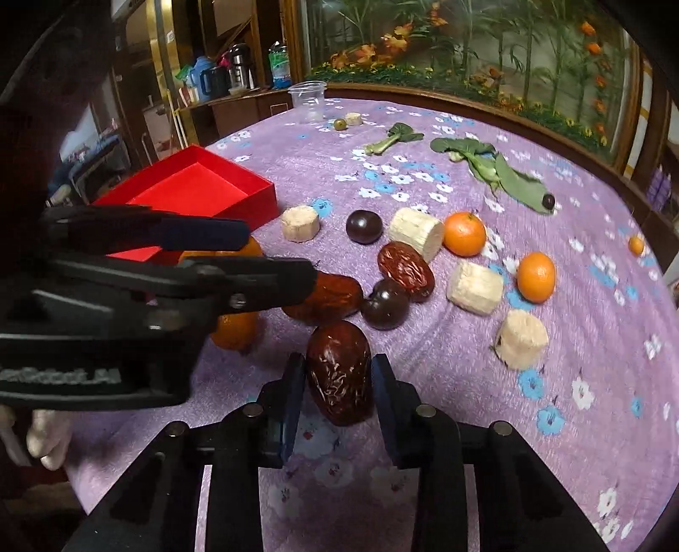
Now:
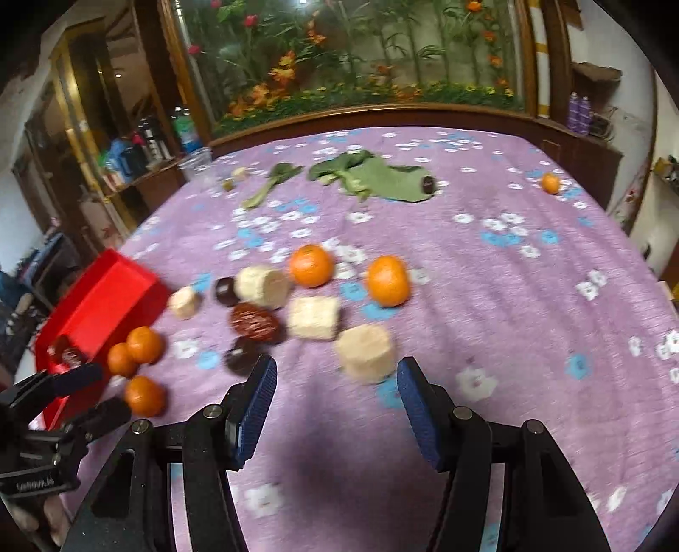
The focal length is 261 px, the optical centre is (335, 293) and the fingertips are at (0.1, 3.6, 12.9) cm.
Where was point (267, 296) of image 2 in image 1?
[426, 246]
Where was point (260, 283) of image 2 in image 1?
[428, 229]
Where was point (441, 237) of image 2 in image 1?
[561, 254]
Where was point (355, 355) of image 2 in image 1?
[528, 337]
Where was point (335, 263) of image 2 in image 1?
[484, 240]
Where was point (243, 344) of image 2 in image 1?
[389, 290]
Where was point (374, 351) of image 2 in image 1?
[539, 338]
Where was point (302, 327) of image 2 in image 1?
[471, 292]
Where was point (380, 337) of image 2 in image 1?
[539, 327]
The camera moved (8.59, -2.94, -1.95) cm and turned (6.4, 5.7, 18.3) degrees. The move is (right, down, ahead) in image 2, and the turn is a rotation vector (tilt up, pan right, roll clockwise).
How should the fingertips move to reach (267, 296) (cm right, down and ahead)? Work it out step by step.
Same point in image 1: (426, 246)
Lens distortion: small
Corrected for the turn = (426, 246) rotated by (-6.4, -5.7, -18.3) degrees = (383, 255)
Parallax in x = 383 - 267 = 116 px
Pixels from centre = 383 - 335 = 48 px
Depth = (focal length · move right - pixels from centre · move ahead) / parallax = (261 · 8.59 - 48 · (-1.95)) / 116 = (2241.99 - (-93.6)) / 116 = 2335.59 / 116 = 20.1 cm
Right of the camera = (x - centre x) · depth / focal length = (267 - 335) · 20.1 / 261 = -5.2 cm
Down from the camera = (y - centre y) · depth / focal length = (296 - 293) · 20.1 / 261 = 0.2 cm
From the fingertips = (right, down, depth) - fingertips = (-5.2, 0.2, 20.1) - (0.1, 3.6, 12.9) = (-5.3, -3.4, 7.2) cm
Between the fingers? no
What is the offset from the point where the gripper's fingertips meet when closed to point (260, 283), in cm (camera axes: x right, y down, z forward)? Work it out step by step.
Same point in image 1: (428, 229)
Lens distortion: small
Corrected for the turn = (428, 229) rotated by (-6.4, -5.7, -18.3) degrees = (379, 240)
Parallax in x = 379 - 260 = 119 px
Pixels from centre = 379 - 335 = 44 px
Depth = (focal length · move right - pixels from centre · move ahead) / parallax = (261 · 8.59 - 44 · (-1.95)) / 119 = (2241.99 - (-85.8)) / 119 = 2327.79 / 119 = 19.6 cm
Right of the camera ≈ -5.8 cm
Down from the camera ≈ -0.8 cm
From the fingertips = (right, down, depth) - fingertips = (-5.8, -0.8, 19.6) - (0.1, 3.6, 12.9) = (-5.9, -4.4, 6.7) cm
Between the fingers? no
